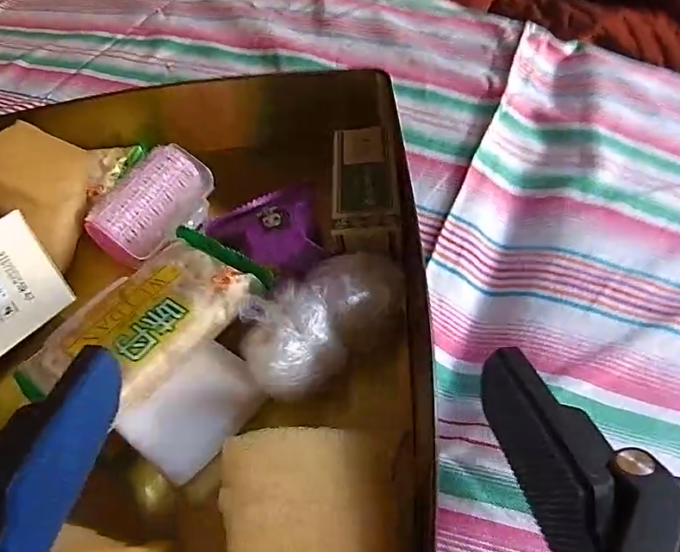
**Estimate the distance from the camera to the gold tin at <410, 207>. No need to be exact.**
Roughly 8 in.

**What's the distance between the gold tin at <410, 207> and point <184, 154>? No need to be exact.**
Approximately 5 in.

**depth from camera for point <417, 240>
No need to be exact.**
Roughly 8 in.

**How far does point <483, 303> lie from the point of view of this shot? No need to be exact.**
About 10 in from the camera.

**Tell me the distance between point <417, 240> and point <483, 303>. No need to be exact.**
Straight line: 3 in.

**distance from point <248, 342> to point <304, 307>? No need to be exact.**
Just about 1 in.

